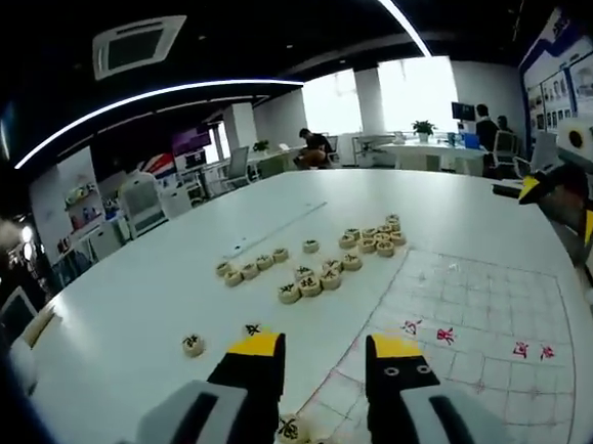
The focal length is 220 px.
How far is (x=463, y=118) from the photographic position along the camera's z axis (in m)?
2.805

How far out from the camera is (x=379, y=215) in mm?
422

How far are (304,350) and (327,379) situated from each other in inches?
1.52

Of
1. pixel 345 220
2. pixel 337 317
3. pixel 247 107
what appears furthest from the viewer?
pixel 247 107

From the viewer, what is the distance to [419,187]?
550 mm

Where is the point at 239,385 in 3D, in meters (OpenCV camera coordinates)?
(-0.023, 0.059, 0.061)

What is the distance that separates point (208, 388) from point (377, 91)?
5.257m

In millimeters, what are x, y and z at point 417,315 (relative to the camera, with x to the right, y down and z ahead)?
(120, 93, 177)

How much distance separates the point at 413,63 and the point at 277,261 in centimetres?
505.3

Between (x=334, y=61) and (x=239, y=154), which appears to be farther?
(x=334, y=61)

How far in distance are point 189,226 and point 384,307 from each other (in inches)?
24.52

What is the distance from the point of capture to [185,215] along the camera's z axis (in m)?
0.801

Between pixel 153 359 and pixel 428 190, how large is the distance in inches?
26.90

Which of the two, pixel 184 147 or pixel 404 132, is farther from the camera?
pixel 404 132

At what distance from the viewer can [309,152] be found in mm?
3732

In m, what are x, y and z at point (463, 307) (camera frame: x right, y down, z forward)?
(0.172, 0.087, 0.162)

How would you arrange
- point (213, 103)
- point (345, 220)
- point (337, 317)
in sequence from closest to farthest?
point (337, 317) → point (345, 220) → point (213, 103)

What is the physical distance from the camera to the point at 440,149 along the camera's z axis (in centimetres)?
166.8

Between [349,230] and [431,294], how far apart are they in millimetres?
187

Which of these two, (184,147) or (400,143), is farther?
(184,147)

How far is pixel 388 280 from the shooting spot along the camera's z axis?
0.238 m

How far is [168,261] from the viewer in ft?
1.397

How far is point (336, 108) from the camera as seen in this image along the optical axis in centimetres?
480.3
